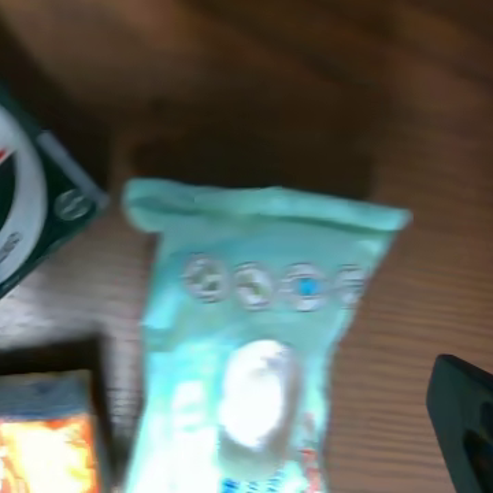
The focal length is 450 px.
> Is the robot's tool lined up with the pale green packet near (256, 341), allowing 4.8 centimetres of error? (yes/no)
yes
